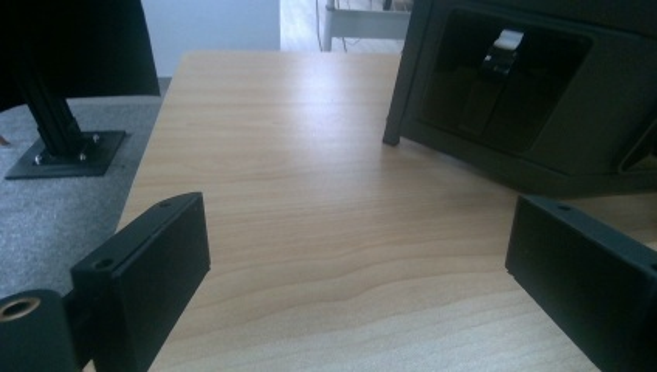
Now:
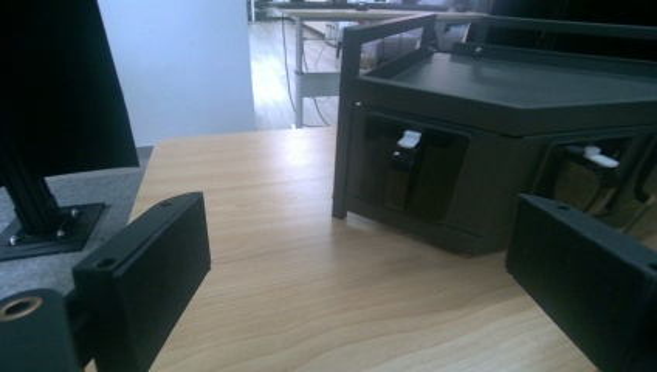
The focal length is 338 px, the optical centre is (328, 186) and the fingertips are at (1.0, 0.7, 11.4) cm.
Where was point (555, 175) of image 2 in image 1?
out of view
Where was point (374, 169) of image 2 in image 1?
[449, 82]
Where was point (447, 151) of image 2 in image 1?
[554, 58]
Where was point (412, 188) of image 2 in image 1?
[497, 107]
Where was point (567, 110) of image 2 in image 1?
out of view
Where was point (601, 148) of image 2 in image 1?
out of view
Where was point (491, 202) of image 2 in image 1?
[598, 132]
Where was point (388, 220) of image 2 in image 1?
[451, 150]
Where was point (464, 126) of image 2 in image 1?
[586, 23]
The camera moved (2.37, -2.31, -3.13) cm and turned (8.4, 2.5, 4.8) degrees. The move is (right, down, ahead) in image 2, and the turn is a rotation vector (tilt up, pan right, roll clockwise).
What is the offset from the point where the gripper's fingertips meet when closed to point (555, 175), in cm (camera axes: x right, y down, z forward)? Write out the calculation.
Same point in image 1: out of view, so can't triangulate
Estimated depth ≈ 20.2 cm
Right of the camera = (x - centre x) · depth / focal length = (555 - 328) · 20.2 / 338 = 13.6 cm
Down from the camera = (y - centre y) · depth / focal length = (175 - 186) · 20.2 / 338 = -0.7 cm
Offset = (right, down, depth) - fingertips = (13.6, -0.7, 20.2) - (1.0, 0.7, 11.4) = (12.6, -1.4, 8.8) cm
If I closed now, would that point be between the fingertips? no
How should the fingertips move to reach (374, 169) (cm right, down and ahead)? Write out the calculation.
Same point in image 1: (449, 82)
Lens distortion: small
Corrected for the turn = (449, 82) rotated by (-8.4, -2.5, -4.8) degrees = (422, 127)
Disparity in x = 422 - 374 = 48 px
Pixels from centre = 422 - 328 = 94 px
Depth = (focal length · move right - pixels from centre · move ahead) / disparity = (338 · 2.37 - 94 · (-3.13)) / 48 = (801.06 - (-294.22)) / 48 = 1095.28 / 48 = 22.8 cm
Right of the camera = (x - centre x) · depth / focal length = (374 - 328) · 22.8 / 338 = 3.1 cm
Down from the camera = (y - centre y) · depth / focal length = (169 - 186) · 22.8 / 338 = -1.1 cm
Offset = (right, down, depth) - fingertips = (3.1, -1.1, 22.8) - (1.0, 0.7, 11.4) = (2.1, -1.8, 11.4) cm
If I closed now, would that point be between the fingertips? no
